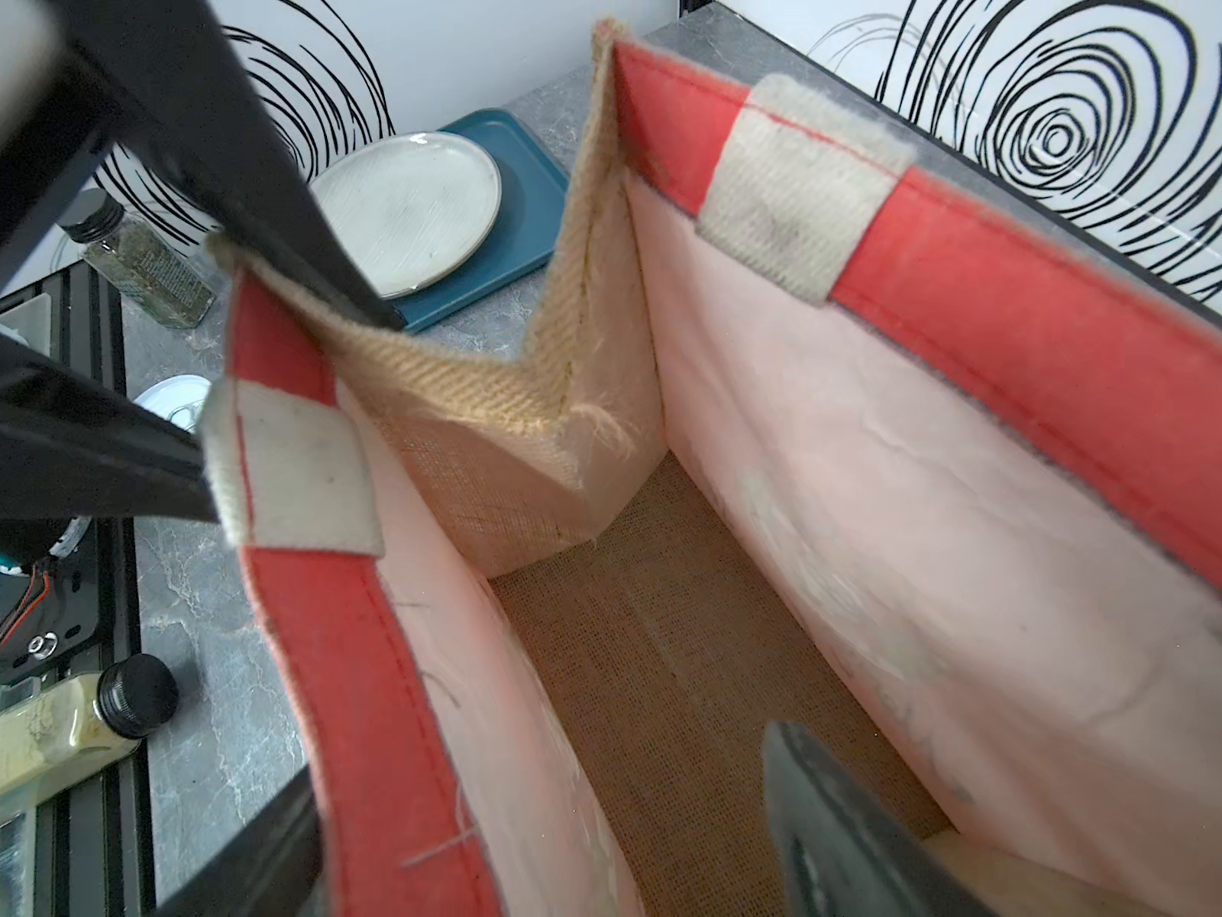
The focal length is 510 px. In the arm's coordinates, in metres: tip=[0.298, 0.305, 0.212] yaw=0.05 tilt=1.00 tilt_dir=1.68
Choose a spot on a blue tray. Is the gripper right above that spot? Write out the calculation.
Blue tray: pixel (518, 246)
Going straight down, the gripper lands at: (613, 768)
Offset right in the picture ~ -0.071 m
Offset up in the picture ~ 0.368 m
Picture right, in the arm's axes = (cos(yaw), sin(yaw)) = (cos(0.05), sin(0.05)) = (0.999, 0.050)
Picture up, in the arm's axes = (-sin(yaw), cos(yaw)) = (-0.050, 0.999)
Move = offset right * picture right + offset up * picture up = -0.071 * (0.999, 0.050) + 0.368 * (-0.050, 0.999) = (-0.089, 0.364) m
Goal = tip + move = (0.298, 0.305) + (-0.089, 0.364) = (0.209, 0.669) m
Length of the move = sqrt((-0.089)**2 + 0.364**2) = 0.375 m
Lined up (within 0.02 m)? 0.375 >= 0.02, so no
